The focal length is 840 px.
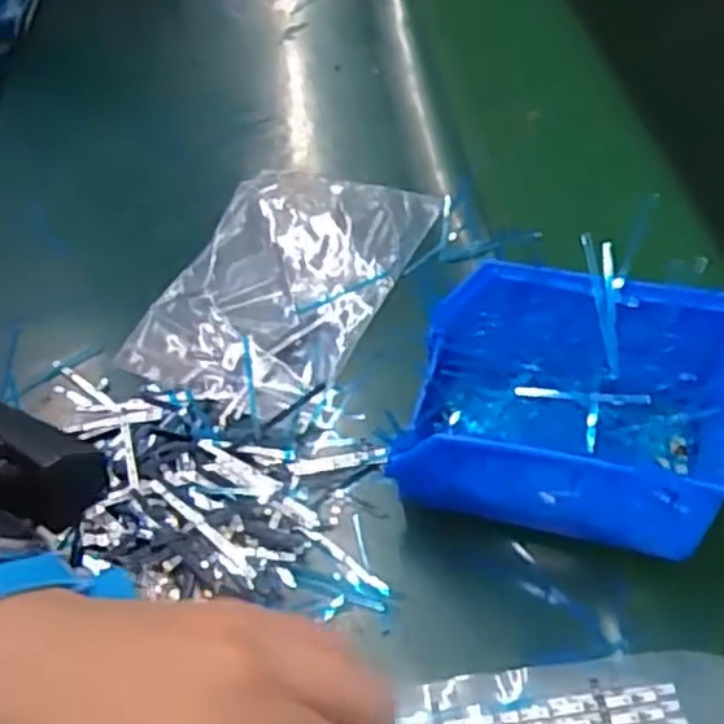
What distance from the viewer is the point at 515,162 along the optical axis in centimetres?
86.7

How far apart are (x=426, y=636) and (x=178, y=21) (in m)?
0.616

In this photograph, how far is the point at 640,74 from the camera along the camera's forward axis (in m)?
1.076

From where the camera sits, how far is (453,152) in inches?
33.69

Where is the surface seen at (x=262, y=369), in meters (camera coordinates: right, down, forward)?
(-0.053, 0.004, 0.443)

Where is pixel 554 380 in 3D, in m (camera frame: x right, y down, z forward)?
(0.093, 0.009, 0.406)

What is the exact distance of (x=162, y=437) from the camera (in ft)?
1.405

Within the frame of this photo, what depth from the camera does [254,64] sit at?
677 mm

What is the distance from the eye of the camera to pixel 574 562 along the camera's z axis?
1.230ft

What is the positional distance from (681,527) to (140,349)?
29.4 cm

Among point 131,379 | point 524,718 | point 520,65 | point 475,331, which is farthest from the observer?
point 520,65

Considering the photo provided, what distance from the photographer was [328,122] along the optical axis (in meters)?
0.620

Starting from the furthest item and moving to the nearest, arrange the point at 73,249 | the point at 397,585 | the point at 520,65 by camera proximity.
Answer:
the point at 520,65
the point at 73,249
the point at 397,585

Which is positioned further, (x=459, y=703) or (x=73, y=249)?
(x=73, y=249)

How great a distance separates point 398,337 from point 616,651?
0.210 meters

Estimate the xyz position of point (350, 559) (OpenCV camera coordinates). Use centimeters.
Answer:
(-0.5, 8.9, 37.7)

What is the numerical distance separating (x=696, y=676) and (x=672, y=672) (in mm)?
10

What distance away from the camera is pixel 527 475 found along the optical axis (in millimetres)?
342

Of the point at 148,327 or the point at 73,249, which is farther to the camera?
the point at 73,249

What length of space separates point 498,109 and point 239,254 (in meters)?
0.432

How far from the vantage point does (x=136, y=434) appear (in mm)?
430

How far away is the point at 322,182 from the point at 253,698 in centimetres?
38.9
